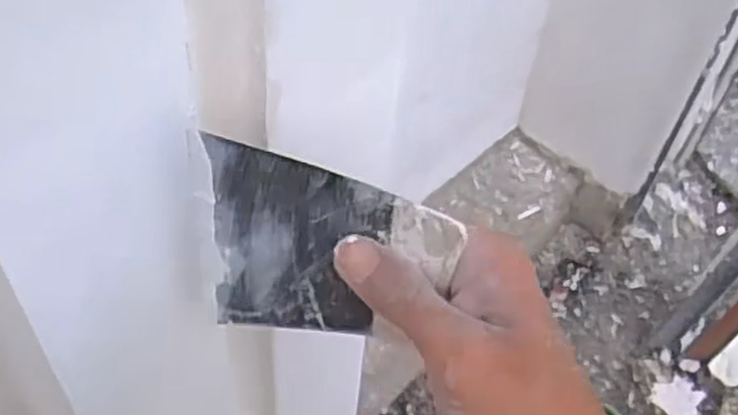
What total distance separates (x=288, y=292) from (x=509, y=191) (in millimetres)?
799

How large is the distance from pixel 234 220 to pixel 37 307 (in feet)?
0.266

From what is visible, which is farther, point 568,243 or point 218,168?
point 568,243

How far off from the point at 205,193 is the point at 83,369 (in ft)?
0.354

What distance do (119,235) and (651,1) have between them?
758mm

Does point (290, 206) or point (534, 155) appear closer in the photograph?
point (290, 206)

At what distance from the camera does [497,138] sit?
108.5cm

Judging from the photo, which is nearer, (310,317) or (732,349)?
(310,317)

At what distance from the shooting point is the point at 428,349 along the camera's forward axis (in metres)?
0.264

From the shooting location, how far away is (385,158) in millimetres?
837

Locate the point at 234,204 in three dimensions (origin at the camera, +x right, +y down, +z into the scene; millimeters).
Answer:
(-50, -1, 279)

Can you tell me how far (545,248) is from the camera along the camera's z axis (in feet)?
3.656

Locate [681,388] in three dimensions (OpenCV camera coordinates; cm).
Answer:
(42.3, 24.4, 102.2)

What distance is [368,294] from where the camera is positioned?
0.275 metres

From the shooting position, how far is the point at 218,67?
294 millimetres

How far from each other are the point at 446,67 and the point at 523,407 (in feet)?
2.023

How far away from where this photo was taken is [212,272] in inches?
12.15

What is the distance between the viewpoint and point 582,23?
37.37 inches

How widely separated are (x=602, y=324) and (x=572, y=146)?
0.845ft

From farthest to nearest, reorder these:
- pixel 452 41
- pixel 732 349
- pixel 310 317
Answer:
pixel 732 349 > pixel 452 41 > pixel 310 317

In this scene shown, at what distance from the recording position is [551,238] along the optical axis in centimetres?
112.6

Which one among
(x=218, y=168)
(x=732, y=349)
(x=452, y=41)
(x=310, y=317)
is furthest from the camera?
(x=732, y=349)

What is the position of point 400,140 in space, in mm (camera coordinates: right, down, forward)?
(35, -75, 843)
